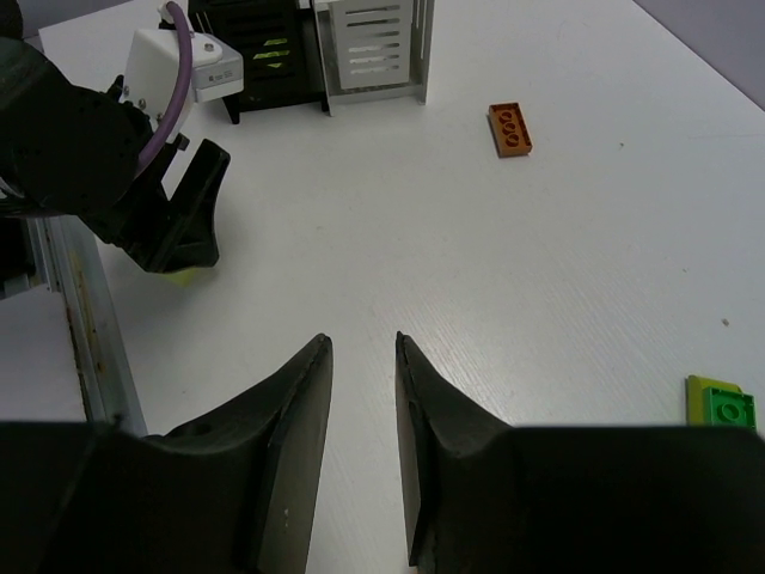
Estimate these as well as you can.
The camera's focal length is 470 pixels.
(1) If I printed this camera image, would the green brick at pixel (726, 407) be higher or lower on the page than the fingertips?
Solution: lower
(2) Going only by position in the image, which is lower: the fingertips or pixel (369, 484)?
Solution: pixel (369, 484)
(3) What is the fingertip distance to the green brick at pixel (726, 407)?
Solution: about 33.8 centimeters
